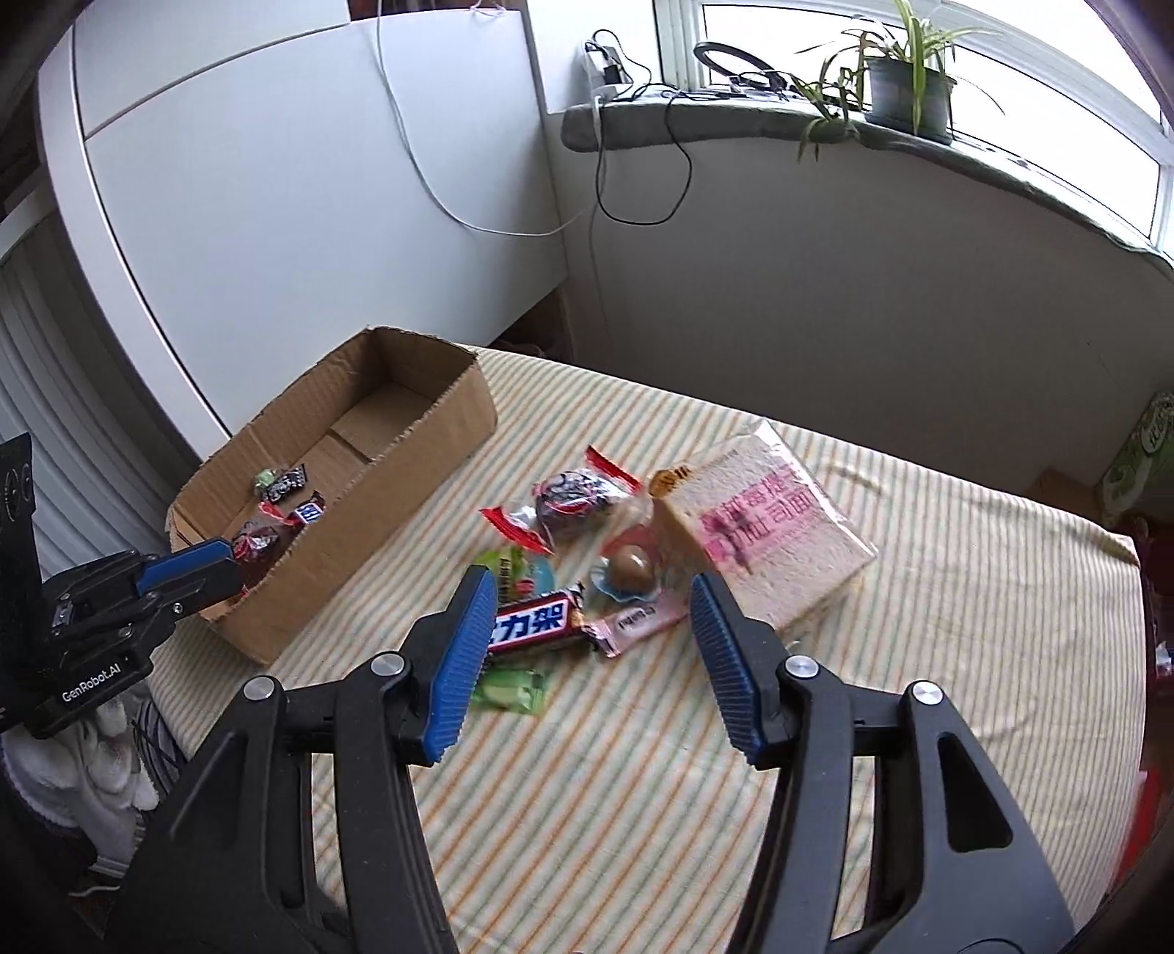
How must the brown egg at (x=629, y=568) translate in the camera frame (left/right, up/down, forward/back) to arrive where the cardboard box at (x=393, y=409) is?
Left 196 millimetres, up 104 millimetres, forward 140 millimetres
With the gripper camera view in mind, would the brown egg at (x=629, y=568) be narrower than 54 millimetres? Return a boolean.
True
